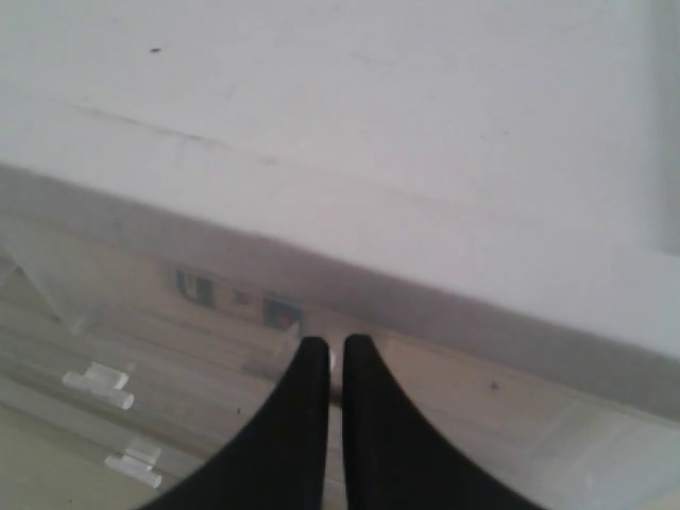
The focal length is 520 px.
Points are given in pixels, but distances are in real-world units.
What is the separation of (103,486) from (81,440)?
3.0 cm

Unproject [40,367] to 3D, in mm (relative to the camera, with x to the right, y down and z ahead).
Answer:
(-174, 79, 310)

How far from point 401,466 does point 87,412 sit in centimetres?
28.2

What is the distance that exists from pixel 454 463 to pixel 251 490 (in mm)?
27

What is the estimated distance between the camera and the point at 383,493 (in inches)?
2.43

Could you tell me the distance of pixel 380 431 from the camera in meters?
0.078

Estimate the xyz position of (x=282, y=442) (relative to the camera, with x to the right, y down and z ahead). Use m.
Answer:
(-0.008, 0.030, 0.075)

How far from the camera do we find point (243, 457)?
7.1cm

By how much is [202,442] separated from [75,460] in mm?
68

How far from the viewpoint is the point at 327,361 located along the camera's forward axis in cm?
10.4

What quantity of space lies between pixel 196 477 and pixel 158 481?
0.244 metres

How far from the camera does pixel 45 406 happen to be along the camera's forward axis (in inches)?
11.84

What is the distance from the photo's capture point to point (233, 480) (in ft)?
0.211

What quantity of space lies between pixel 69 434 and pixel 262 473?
279 mm

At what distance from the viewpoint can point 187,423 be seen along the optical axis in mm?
289

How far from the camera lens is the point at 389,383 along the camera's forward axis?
0.310ft

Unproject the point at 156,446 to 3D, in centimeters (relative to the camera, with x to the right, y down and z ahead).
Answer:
(-9.9, 11.6, 28.6)

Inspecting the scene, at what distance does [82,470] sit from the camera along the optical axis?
281 mm
